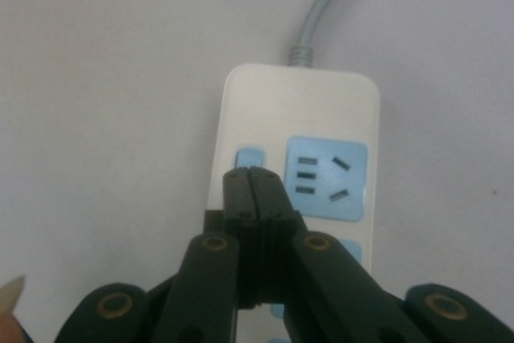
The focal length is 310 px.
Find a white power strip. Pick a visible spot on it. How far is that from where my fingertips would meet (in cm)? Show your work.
Where the fingertips would meet: at (245, 189), depth ≈ 11.2 cm
White power strip: at (301, 143), depth ≈ 13.7 cm
Ahead = object depth − fingertip depth = 13.7 − 11.2 = 2.5 cm
Right of the fingertips ≈ 2.7 cm
Down from the fingertips ≈ -1.9 cm
Straight-line distance = √(ahead² + right² + down²) = √(2.5² + 2.7² + (-1.9)²) = 4.1 cm
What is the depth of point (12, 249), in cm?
16.5
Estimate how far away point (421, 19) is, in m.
0.175
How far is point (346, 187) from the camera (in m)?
0.132
